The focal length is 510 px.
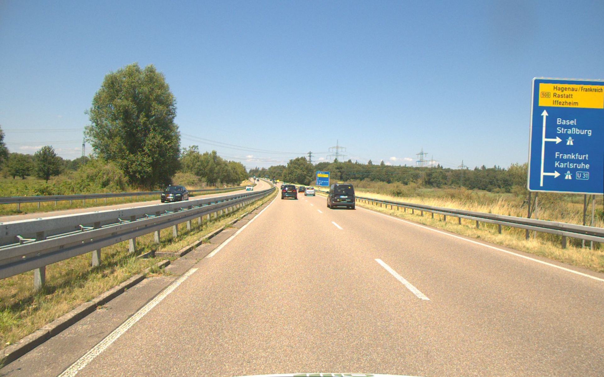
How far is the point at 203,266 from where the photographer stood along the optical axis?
9566 mm

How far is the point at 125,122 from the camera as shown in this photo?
57.3 m

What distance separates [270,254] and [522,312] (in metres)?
6.06

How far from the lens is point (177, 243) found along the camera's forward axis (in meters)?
12.5

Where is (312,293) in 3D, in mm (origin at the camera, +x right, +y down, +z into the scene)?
(82, 1460, 7175)

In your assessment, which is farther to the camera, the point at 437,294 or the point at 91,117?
the point at 91,117

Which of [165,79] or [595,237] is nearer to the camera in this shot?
[595,237]

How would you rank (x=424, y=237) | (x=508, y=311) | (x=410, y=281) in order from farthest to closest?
(x=424, y=237) > (x=410, y=281) > (x=508, y=311)

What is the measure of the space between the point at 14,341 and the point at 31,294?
1.96m

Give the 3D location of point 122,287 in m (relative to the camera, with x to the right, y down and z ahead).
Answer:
(-2.56, 1.35, 7.05)

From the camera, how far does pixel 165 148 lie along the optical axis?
59.5 meters

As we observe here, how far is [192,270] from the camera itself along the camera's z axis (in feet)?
29.6

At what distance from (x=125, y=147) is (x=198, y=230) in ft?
149

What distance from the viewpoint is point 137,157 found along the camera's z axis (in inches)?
2283

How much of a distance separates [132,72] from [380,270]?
55.2 metres

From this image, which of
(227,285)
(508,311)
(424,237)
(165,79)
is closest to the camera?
(508,311)

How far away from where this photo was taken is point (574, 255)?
1133 centimetres

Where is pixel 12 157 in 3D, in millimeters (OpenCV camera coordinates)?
(-33010, -3019, 57011)

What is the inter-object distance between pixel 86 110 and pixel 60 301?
56262mm

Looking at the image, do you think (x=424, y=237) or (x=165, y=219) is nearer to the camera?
(x=165, y=219)

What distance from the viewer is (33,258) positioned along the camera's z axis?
6.01 metres

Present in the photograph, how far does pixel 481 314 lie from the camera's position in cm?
629

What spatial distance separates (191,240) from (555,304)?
888cm
